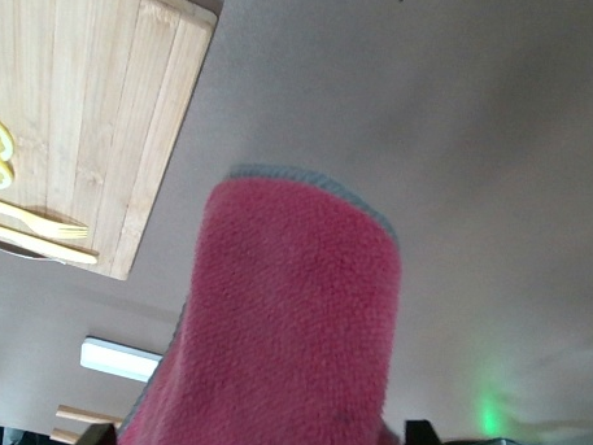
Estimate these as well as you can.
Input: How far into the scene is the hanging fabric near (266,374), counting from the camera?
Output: approximately 13.9 cm
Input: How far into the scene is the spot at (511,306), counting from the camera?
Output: approximately 49.2 cm
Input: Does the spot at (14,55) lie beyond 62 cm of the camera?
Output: no
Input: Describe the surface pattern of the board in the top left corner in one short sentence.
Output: It has pale wood grain running in parallel strips.
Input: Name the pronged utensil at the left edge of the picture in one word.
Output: Fork
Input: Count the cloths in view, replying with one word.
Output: One
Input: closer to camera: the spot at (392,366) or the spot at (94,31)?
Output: the spot at (94,31)
